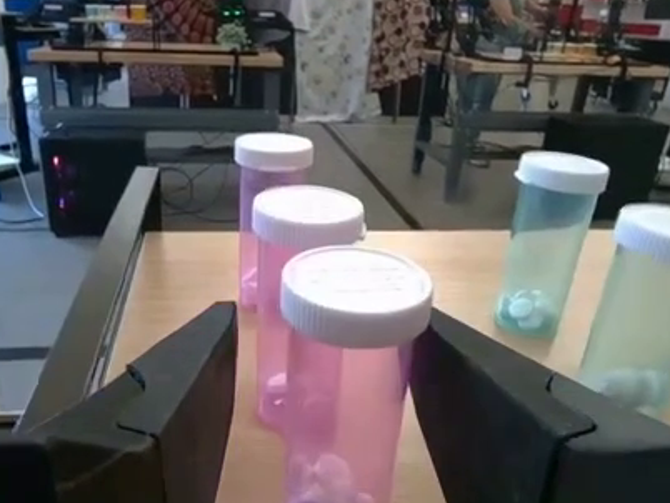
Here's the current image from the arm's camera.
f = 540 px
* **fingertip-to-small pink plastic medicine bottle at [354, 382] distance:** 2 centimeters.
